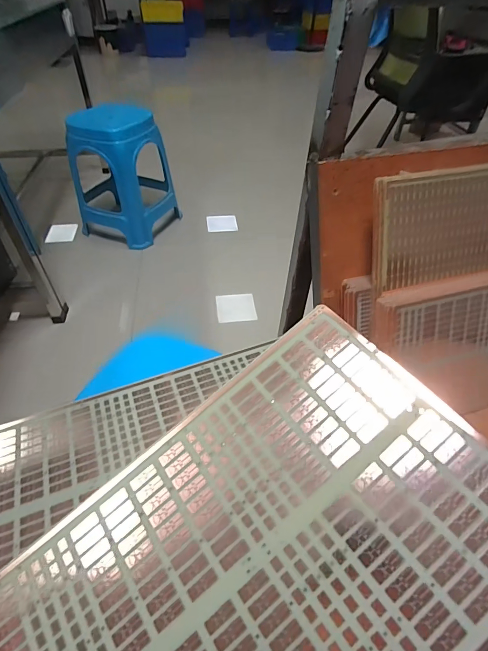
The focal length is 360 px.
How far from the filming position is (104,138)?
130.2 centimetres

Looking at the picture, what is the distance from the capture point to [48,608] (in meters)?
0.275

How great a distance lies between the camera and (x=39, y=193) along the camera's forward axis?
1857 millimetres

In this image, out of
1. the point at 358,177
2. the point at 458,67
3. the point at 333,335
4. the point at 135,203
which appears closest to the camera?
the point at 333,335

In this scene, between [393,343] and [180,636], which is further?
[393,343]

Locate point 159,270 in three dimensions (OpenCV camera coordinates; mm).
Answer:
(-328, -211, 1397)

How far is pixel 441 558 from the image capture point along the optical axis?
0.238m

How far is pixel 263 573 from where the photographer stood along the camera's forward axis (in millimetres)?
257

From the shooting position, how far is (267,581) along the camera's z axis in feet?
0.834

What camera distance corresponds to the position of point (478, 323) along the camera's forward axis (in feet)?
2.017

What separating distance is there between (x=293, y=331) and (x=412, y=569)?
0.198 m

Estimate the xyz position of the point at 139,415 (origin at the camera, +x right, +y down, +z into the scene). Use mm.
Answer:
(-137, 119, 477)

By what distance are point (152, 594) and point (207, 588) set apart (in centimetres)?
4.2

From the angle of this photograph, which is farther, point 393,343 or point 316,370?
point 393,343

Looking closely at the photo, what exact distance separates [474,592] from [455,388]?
1.524ft

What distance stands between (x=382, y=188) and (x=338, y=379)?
0.346 m

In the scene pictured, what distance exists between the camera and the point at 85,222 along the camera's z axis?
161.4 centimetres

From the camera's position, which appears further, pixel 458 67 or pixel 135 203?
pixel 458 67

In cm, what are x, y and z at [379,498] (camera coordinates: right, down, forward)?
(9.9, 12.6, 26.3)

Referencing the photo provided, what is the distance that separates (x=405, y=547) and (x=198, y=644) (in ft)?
0.510

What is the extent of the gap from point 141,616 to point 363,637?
15.3cm

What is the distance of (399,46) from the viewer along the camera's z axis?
1.797m

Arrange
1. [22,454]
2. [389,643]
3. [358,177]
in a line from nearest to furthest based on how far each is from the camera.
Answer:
1. [389,643]
2. [22,454]
3. [358,177]
